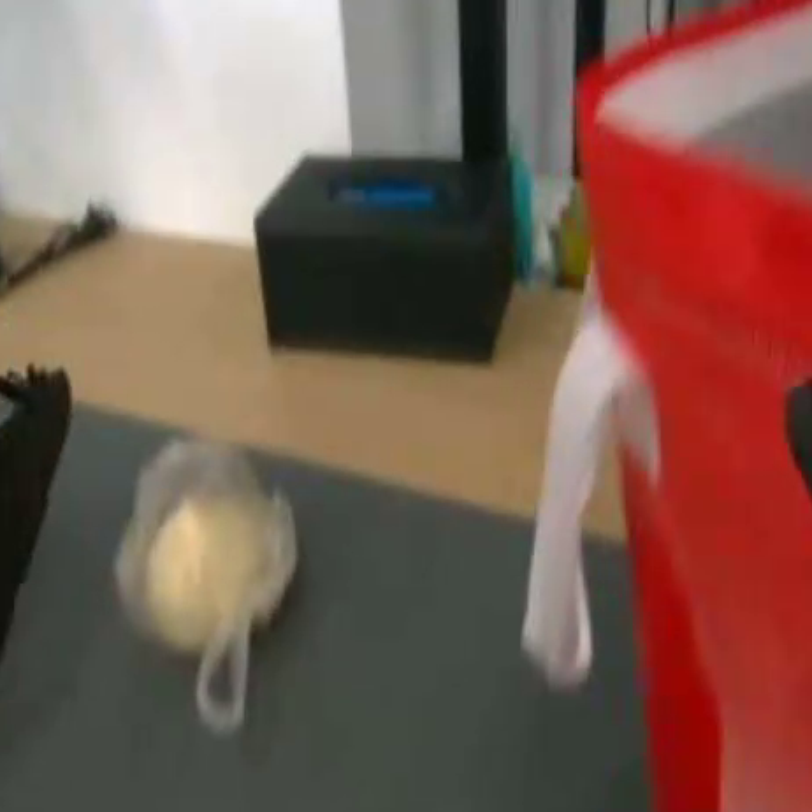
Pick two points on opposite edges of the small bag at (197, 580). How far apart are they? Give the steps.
True size ≈ 10.5 cm
Edge pixels: (117, 558), (279, 604)
Apparent size = √((279 - 117)² + (604 - 558)²) = 168 px
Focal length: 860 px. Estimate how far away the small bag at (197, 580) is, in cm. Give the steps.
Depth = focal length · true size / apparent size = 860 · 10.5 / 168 = 53.8 cm
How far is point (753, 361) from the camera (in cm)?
16.0
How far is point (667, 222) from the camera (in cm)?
17.7
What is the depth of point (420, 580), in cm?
54.2
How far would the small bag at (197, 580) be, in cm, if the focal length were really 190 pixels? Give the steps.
Depth = focal length · true size / apparent size = 190 · 10.5 / 168 = 11.9 cm
